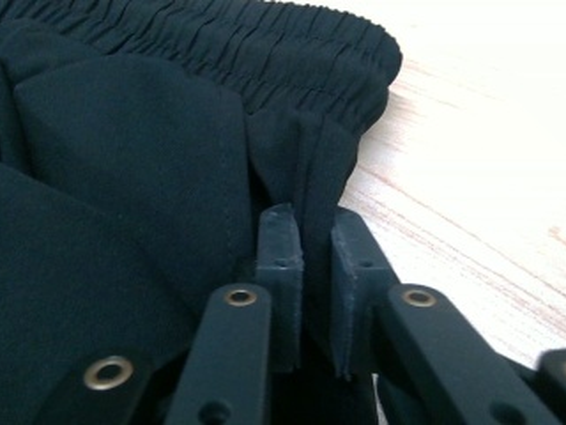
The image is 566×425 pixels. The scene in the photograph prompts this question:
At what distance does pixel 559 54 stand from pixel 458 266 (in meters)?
0.096

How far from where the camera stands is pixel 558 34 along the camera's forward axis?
0.149 m

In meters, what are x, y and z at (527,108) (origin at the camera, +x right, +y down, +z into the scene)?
(0.087, -0.037, 0.138)

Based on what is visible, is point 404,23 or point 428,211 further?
point 404,23

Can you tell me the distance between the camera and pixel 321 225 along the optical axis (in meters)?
0.097

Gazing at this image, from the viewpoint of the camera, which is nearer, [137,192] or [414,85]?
[137,192]

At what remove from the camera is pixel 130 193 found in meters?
0.112

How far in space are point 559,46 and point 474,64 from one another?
0.034 meters

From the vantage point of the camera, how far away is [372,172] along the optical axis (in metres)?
0.126

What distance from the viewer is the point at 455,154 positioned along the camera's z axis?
13.2cm

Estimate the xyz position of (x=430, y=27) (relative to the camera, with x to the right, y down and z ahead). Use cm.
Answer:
(5.9, -7.4, 15.3)

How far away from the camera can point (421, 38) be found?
15.2cm

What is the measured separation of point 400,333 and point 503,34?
14.2cm

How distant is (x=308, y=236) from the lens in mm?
96

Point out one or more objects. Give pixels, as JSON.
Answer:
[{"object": "shorts", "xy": [80, 177]}]

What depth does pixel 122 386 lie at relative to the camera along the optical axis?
5.2 centimetres

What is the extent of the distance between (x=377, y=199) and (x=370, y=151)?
0.050ft
